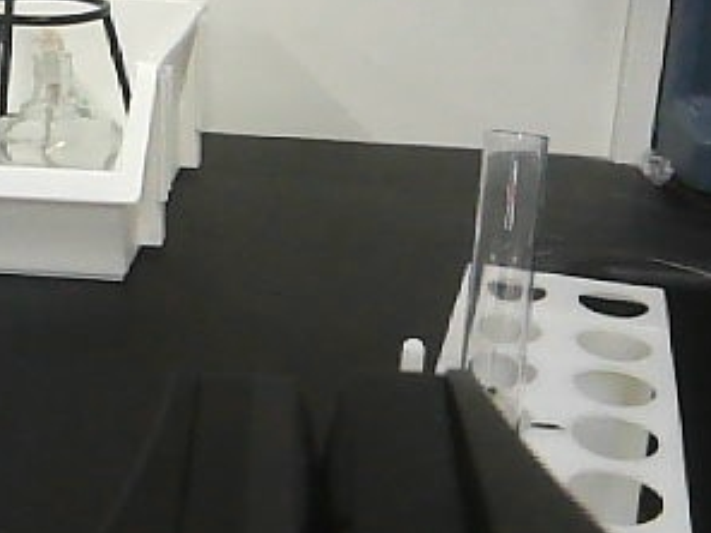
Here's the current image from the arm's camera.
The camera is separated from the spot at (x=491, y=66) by 33.3 inches.
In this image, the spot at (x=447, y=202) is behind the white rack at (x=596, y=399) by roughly 15.8 inches.
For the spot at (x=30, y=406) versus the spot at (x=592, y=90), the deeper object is the spot at (x=592, y=90).
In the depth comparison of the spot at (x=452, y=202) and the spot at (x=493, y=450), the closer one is the spot at (x=493, y=450).
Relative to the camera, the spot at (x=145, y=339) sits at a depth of 22.5 inches.
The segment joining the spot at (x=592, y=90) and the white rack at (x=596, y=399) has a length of 20.6 inches.
